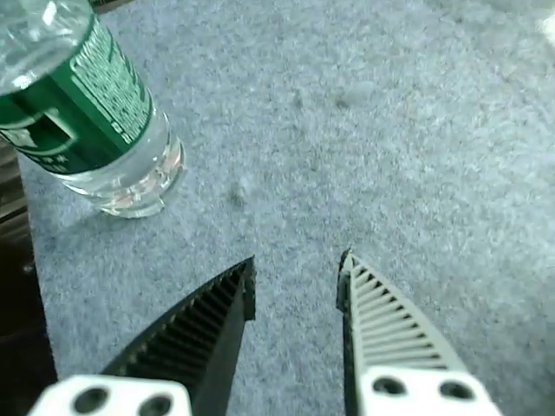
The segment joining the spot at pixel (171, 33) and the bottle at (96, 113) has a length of 17.1 centimetres.
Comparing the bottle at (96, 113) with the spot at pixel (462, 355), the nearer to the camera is the bottle at (96, 113).
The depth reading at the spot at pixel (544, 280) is 18.9 centimetres.
